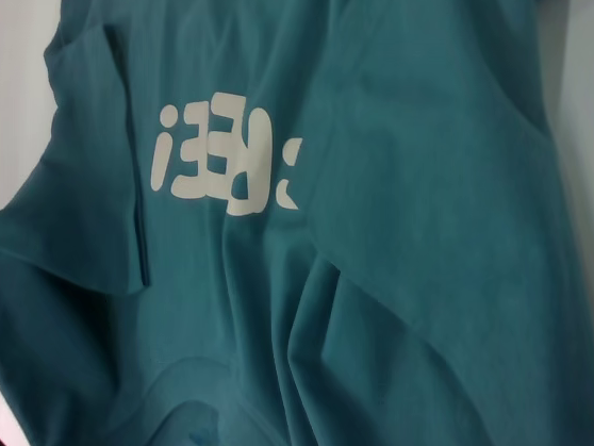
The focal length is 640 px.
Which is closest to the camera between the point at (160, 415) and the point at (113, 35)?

the point at (160, 415)

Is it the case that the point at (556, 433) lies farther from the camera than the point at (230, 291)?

no

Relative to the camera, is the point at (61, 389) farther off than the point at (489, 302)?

yes

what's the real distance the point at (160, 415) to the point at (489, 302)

~24.0 cm

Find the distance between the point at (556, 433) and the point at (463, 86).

~11.3 cm

